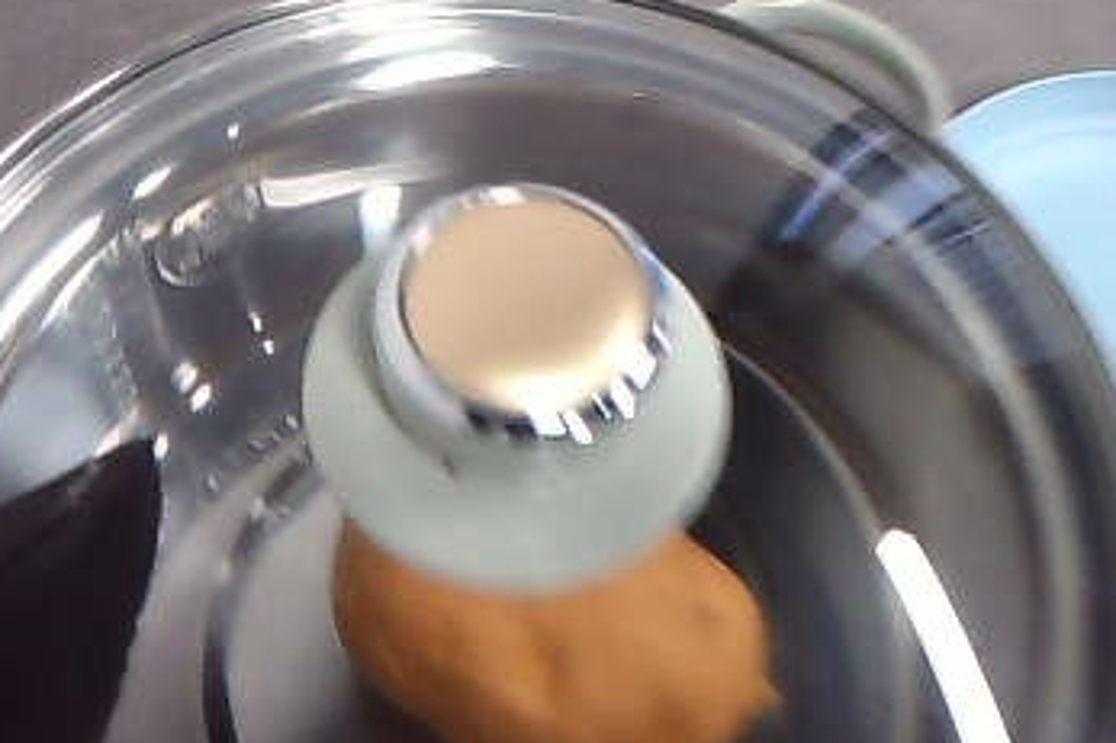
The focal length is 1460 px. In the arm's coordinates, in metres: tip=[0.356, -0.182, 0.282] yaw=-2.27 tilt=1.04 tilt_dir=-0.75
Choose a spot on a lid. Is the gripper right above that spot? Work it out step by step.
Lid: at (429, 165)
Where the gripper would land: below the image
Error right in the image ~ -0.041 m
Error up in the image ~ 0.163 m
Image right, in the arm's axes = (cos(yaw), sin(yaw)) = (cos(-2.27), sin(-2.27)) = (-0.644, -0.765)
Image up, in the arm's axes = (-sin(yaw), cos(yaw)) = (0.765, -0.644)
Move = error right * image right + error up * image up = -0.041 * (-0.644, -0.765) + 0.163 * (0.765, -0.644) = (0.151, -0.074) m
Goal = tip + move = (0.356, -0.182) + (0.151, -0.074) = (0.507, -0.256) m
Length of the move = sqrt(0.151**2 + (-0.074)**2) = 0.168 m
Lined up (within 0.02 m)? 0.168 >= 0.02, so no
